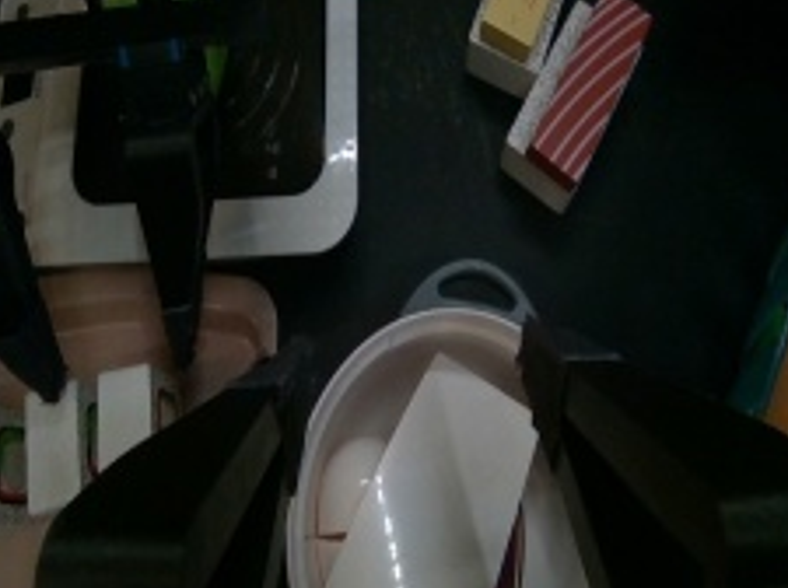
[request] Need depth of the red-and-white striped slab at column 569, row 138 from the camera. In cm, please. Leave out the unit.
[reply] 25.5
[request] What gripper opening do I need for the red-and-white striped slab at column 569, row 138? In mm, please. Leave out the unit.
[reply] 28
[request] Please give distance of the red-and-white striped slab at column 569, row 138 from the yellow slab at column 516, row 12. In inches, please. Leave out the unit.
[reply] 2.1
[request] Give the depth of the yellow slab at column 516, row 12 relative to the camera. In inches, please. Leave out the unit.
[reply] 10.4
